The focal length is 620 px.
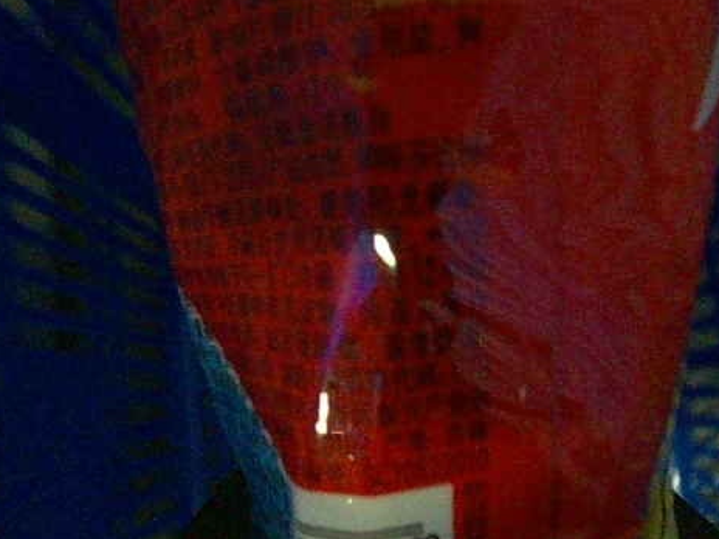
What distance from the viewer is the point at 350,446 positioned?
0.063 meters

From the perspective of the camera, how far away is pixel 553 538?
6.5 cm

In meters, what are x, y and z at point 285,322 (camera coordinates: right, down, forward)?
(-0.008, 0.006, 0.068)

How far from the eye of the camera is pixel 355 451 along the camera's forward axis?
6.3 centimetres

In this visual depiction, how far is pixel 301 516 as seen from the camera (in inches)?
2.57

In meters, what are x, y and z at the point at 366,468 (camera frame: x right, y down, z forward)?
(0.001, 0.020, 0.062)

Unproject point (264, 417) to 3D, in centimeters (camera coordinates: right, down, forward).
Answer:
(-1.1, 1.7, 7.1)

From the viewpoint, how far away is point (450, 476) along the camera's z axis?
6.2 cm

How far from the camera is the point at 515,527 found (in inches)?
2.50

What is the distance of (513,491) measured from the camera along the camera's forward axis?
0.064 m

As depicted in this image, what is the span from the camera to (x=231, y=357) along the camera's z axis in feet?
0.241

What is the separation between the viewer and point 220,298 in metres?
0.073
